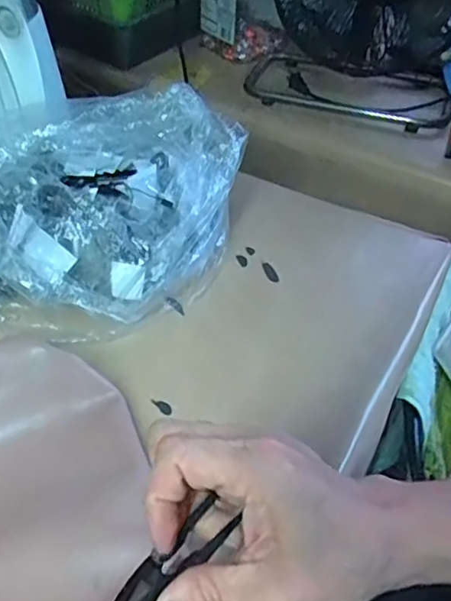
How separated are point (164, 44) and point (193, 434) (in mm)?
887

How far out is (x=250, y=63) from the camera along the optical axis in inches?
37.40

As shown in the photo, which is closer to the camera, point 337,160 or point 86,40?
point 337,160

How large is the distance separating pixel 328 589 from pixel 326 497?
1.40 inches

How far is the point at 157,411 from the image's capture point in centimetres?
46.8

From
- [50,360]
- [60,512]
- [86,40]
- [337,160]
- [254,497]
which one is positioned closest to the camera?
[254,497]

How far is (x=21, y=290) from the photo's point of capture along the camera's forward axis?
1.660 ft

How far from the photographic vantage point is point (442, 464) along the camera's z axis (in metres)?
0.564

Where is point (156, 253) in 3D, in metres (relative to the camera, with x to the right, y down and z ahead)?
(-0.063, -0.043, 0.537)

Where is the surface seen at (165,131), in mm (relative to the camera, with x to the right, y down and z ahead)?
(-57, -162, 556)

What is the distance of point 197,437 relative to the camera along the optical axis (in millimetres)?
274

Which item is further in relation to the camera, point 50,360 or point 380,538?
point 50,360

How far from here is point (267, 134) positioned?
0.835 meters

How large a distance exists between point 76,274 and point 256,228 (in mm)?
190

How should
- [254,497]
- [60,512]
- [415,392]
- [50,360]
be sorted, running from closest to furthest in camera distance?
[254,497], [60,512], [50,360], [415,392]

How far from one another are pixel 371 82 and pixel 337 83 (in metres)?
0.051

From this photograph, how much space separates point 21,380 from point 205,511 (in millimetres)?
198

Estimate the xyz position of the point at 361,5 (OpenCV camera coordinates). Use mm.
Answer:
(182, -396, 779)

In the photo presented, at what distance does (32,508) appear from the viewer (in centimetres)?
37.8

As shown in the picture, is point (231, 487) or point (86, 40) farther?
point (86, 40)

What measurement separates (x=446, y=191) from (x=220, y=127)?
340 millimetres

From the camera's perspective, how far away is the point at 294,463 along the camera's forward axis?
10.60 inches

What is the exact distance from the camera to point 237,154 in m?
0.537
